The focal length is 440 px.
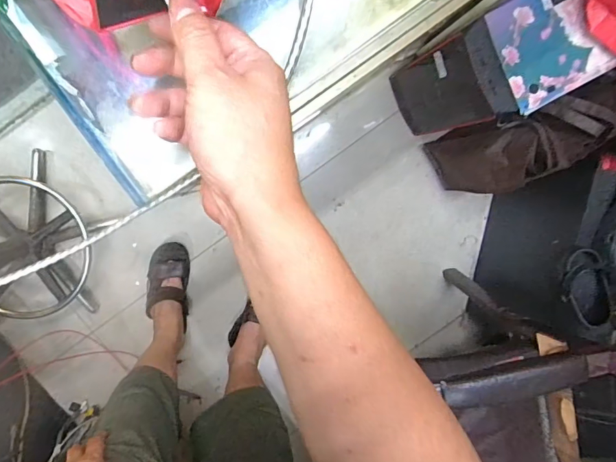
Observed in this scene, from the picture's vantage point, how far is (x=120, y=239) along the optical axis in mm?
1185

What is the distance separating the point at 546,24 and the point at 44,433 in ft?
5.227

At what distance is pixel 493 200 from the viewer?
4.665ft

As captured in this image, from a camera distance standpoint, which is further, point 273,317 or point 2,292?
point 2,292

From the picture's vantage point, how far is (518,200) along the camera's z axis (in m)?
1.314

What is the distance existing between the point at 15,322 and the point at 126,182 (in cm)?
117.9

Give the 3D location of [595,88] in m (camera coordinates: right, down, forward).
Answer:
(0.745, -0.368, 1.219)

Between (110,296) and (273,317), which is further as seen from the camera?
(110,296)

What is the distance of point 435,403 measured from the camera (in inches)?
10.08

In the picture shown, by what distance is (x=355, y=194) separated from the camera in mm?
1310

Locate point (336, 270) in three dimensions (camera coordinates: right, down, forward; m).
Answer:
(0.015, 0.023, 0.248)

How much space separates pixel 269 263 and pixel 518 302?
1.088 meters

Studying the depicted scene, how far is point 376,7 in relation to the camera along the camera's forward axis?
35.0 cm

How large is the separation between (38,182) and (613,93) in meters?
1.480

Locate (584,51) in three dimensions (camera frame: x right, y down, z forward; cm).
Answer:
(52.4, -34.1, 89.5)

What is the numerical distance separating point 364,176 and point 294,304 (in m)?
1.093

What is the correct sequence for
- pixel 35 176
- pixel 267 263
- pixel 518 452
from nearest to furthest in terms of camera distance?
pixel 267 263, pixel 518 452, pixel 35 176

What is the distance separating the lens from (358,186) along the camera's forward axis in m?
1.306

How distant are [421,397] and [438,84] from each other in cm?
101.5

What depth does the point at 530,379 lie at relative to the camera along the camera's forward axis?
0.629 meters

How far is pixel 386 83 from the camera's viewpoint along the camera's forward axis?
1287mm

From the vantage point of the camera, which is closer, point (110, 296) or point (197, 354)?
point (110, 296)

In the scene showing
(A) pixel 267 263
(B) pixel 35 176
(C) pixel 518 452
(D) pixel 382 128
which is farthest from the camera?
(D) pixel 382 128
